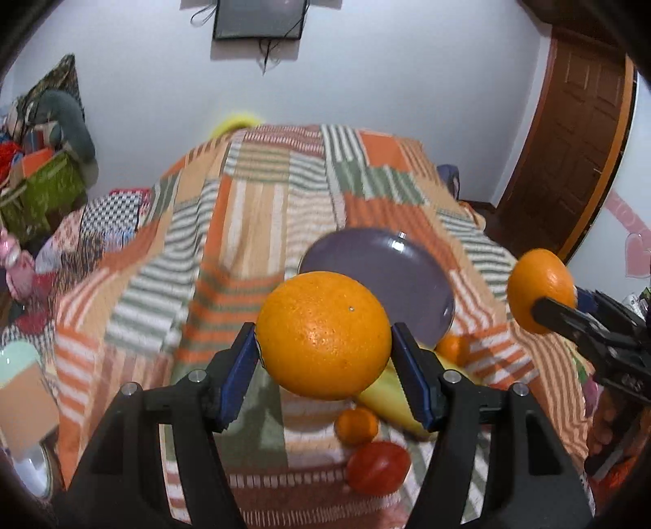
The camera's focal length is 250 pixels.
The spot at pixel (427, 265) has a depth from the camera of 322 millimetres.
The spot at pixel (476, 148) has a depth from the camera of 1489 millimetres.
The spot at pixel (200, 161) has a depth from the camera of 419 millimetres.
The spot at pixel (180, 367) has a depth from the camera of 191 millimetres.
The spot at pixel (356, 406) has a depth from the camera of 188 millimetres.
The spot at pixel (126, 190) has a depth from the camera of 551 millimetres.
